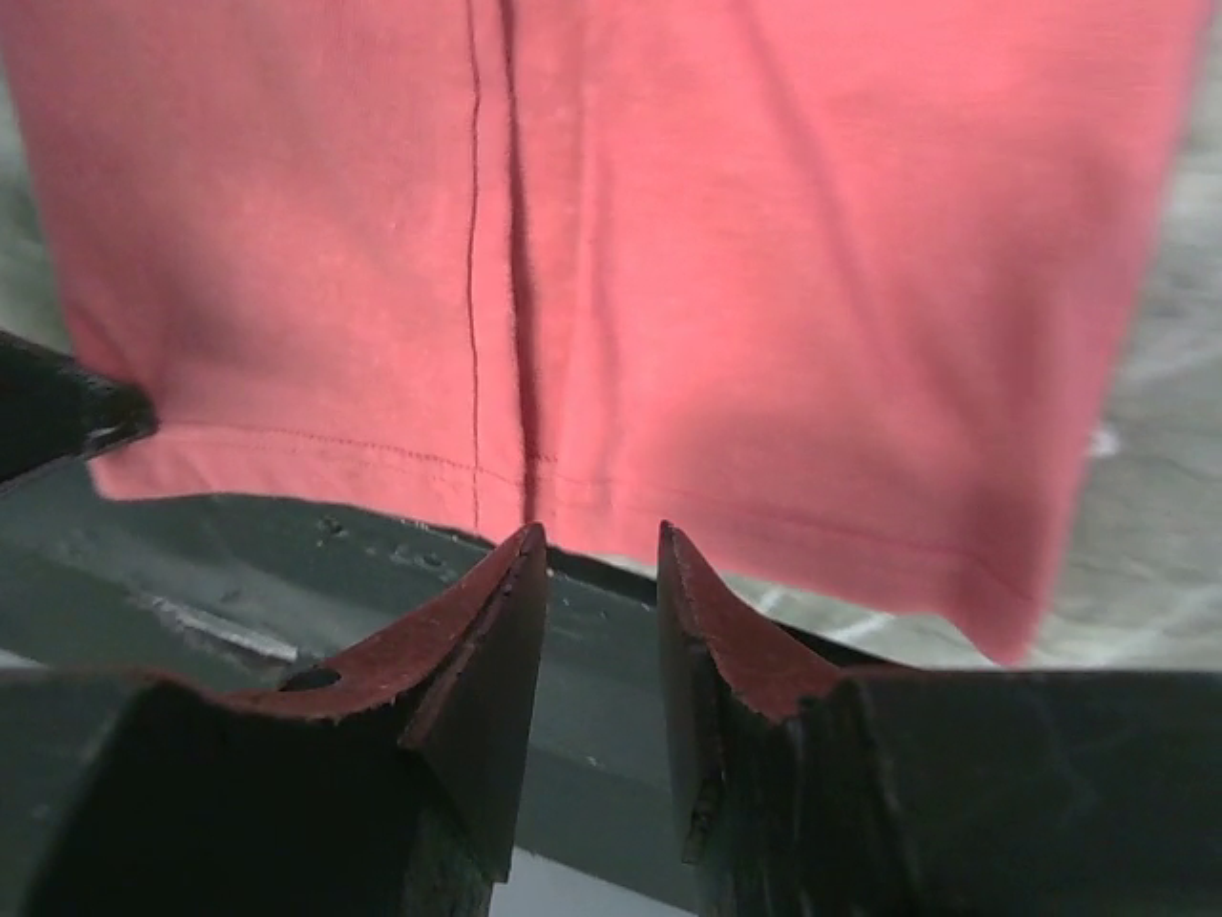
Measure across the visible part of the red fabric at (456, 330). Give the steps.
Real span ≈ 26.7 cm
Edge pixels: (71, 330), (1123, 330)
Span in pixels = 1123 − 71 = 1052 px
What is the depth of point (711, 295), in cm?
16.8
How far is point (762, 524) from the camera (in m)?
0.187
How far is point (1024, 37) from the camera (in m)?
0.136
